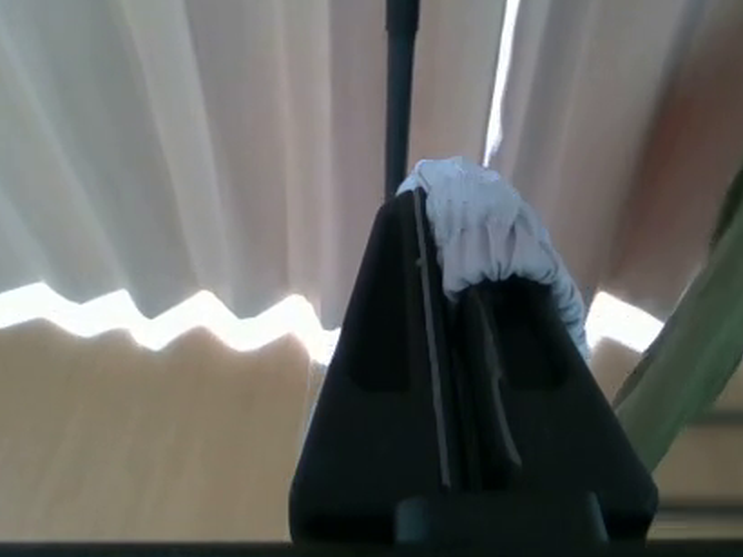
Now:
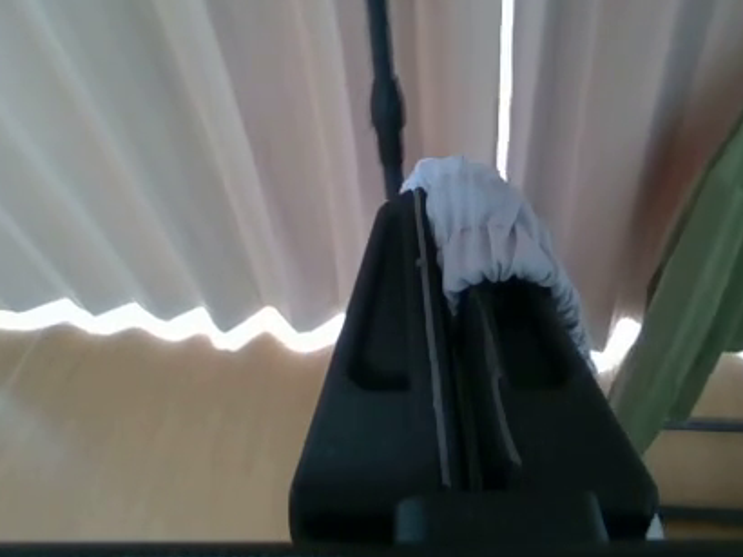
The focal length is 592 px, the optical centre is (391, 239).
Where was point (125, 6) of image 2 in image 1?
out of view
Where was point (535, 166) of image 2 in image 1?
[527, 110]
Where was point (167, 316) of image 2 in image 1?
[81, 299]
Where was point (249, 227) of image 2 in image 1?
[188, 185]
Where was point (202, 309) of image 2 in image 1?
[124, 292]
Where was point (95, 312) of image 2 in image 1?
out of view
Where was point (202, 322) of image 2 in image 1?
[122, 306]
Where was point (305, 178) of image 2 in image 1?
[261, 121]
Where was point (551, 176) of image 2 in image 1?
[543, 125]
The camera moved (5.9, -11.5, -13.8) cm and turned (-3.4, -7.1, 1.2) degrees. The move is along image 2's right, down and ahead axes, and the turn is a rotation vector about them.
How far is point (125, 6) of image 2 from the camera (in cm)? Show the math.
In image 1: out of view, so can't triangulate
Depth by eye ≈ 77.7 cm
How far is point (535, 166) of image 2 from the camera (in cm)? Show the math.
In image 1: (527, 110)
Lens distortion: small
Without the rotation = (527, 110) rotated by (3.4, 7.1, -1.2) degrees = (606, 63)
Disparity in y = 63 - 166 = -103 px
Pixels from centre = 63 - 239 = -176 px
Depth = (focal length * move down - pixels from centre * move ahead) / disparity = (592 * (-11.5) - (-176) * (-13.8)) / (-103) = (-6808 - 2428.8) / (-103) = -9236.8 / (-103) = 89.7 cm
